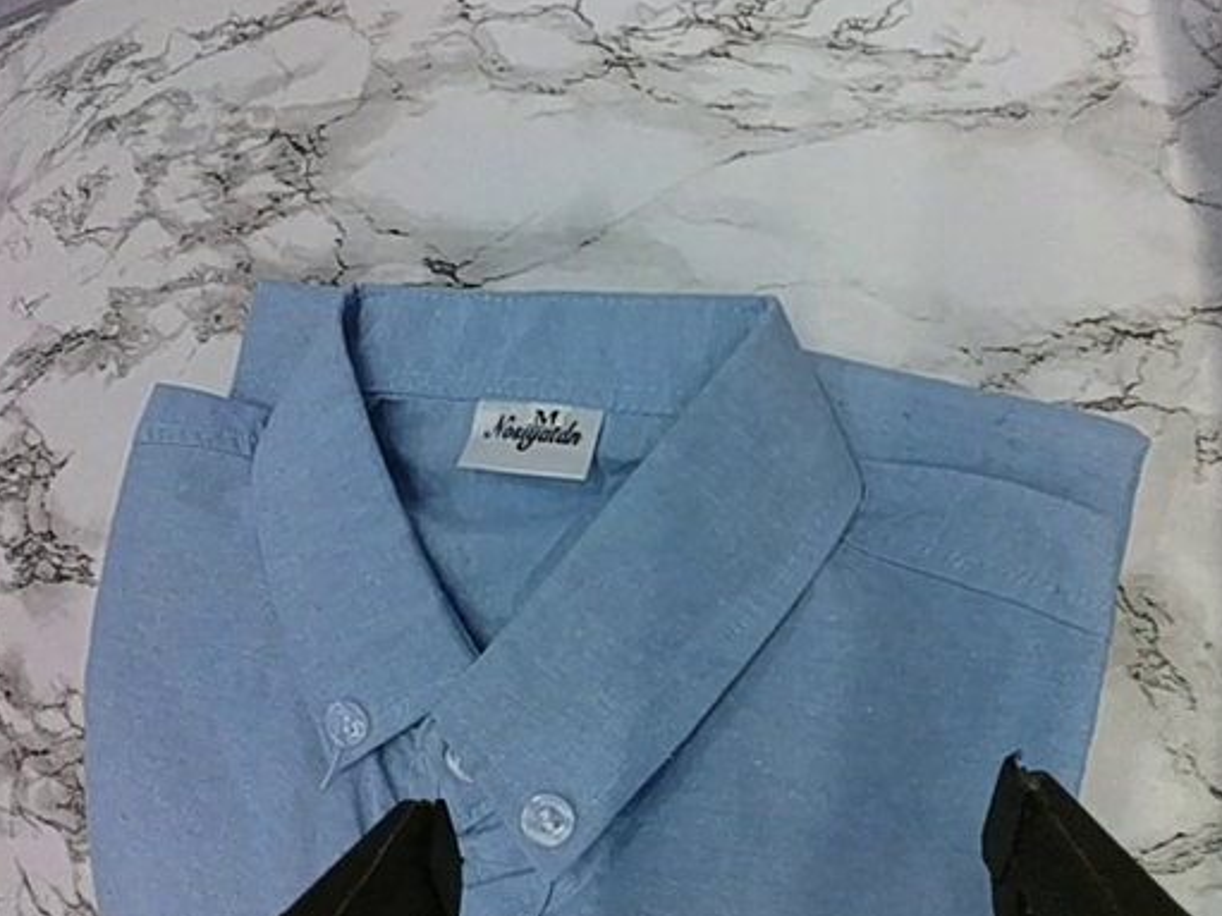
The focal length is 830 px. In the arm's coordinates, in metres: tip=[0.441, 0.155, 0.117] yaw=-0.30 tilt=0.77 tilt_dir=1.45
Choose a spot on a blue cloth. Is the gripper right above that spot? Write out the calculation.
Blue cloth: at (711, 687)
Going straight down, the gripper lands at: (763, 773)
Gap right in the image ≈ -0.011 m
Gap up in the image ≈ 0.020 m
Image right, in the arm's axes = (cos(yaw), sin(yaw)) = (cos(-0.30), sin(-0.30)) = (0.955, -0.296)
Image up, in the arm's axes = (-sin(yaw), cos(yaw)) = (0.296, 0.955)
Move = gap right · image right + gap up · image up = -0.011 · (0.955, -0.296) + 0.020 · (0.296, 0.955) = (-0.005, 0.022) m
Goal = tip + move = (0.441, 0.155) + (-0.005, 0.022) = (0.436, 0.177) m
Distance to move = √((-0.005)² + 0.022²) = 0.023 m
Lined up (within 0.02 m)? 0.023 ≥ 0.02, so no
